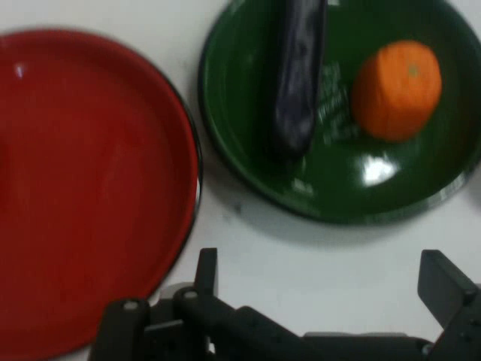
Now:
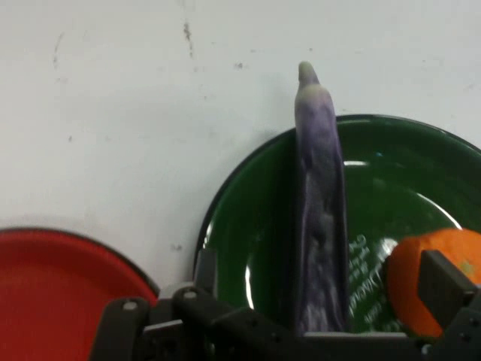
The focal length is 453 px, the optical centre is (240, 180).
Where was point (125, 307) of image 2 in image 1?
on the gripper
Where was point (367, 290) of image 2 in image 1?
[335, 105]
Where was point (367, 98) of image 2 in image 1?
out of view
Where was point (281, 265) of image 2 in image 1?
[268, 82]
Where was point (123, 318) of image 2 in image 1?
on the gripper
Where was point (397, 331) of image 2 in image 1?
[356, 133]
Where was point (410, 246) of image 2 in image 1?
[372, 60]
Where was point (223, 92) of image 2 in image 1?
out of view
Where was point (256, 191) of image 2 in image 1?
[251, 19]
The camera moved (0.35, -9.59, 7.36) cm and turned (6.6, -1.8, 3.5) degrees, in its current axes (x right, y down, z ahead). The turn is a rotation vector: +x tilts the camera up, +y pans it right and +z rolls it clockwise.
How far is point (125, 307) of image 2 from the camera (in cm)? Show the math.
Match in image 1: it moves with the camera, so can't triangulate
Depth by eye: about 12.0 cm
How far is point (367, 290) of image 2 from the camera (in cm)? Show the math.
Match in image 1: (335, 105)
Lens distortion: small
With the camera's turn undone = (335, 105) rotated by (-6.6, 1.8, -3.5) degrees = (345, 151)
Shift in y = 151 - 290 = -139 px
Pixels from centre = 151 - 180 = -29 px
Depth = (focal length * move down - pixels from centre * move ahead) / shift = (453 * (-9.59) - (-29) * 7.36) / (-139) = (-4344.27 - (-213.44)) / (-139) = -4130.83 / (-139) = 29.7 cm
